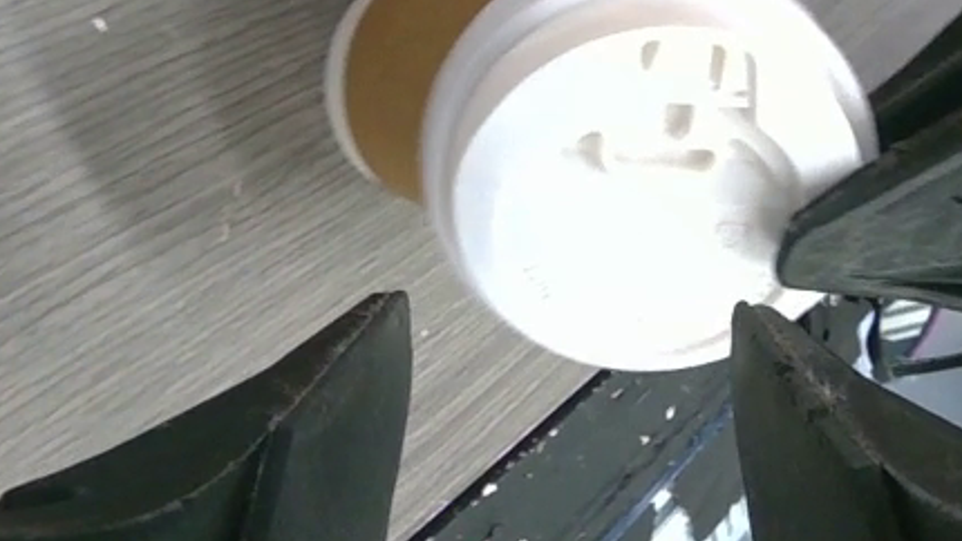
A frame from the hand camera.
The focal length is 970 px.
Input: How far are the pincers' tips from the paper cup at column 408, row 16?
A. 162 mm B. 101 mm
Output: B
Input: How far does the arm still need to advance before the fingertips are even with the white lid at column 658, row 117?
A. 38 mm B. 25 mm
Output: A
Input: Quick one: lateral offset from the jaws to the white lid at column 658, row 117? No need to be exact.
Output: Right by 16 mm
